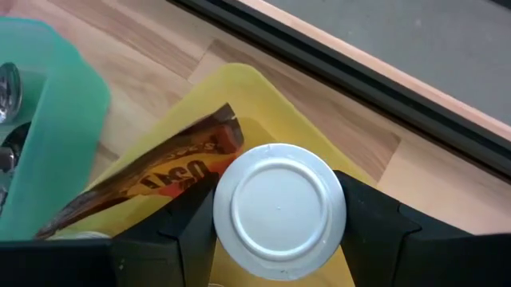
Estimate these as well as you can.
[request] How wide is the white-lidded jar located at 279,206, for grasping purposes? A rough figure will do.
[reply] 4 cm
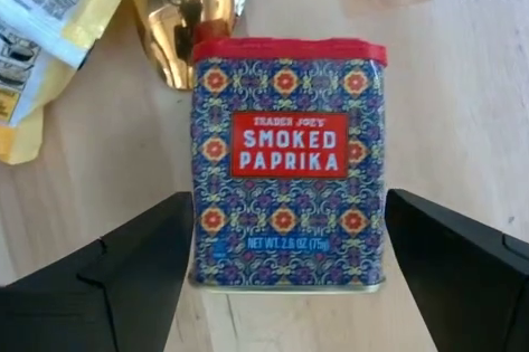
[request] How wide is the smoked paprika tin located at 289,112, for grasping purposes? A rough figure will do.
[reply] 6 cm
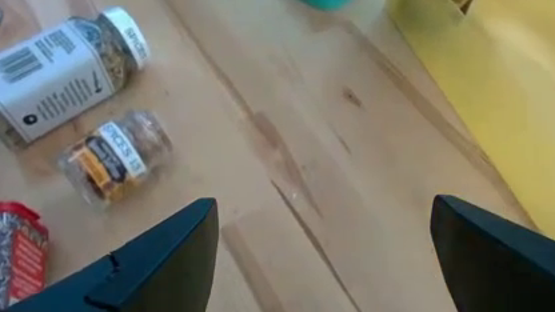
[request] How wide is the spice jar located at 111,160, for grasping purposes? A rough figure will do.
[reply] 4 cm
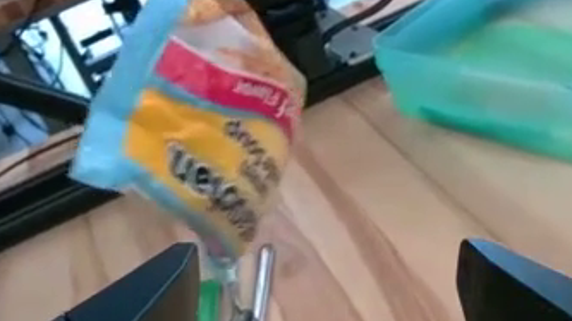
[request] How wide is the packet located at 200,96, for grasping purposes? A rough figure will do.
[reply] 8 cm
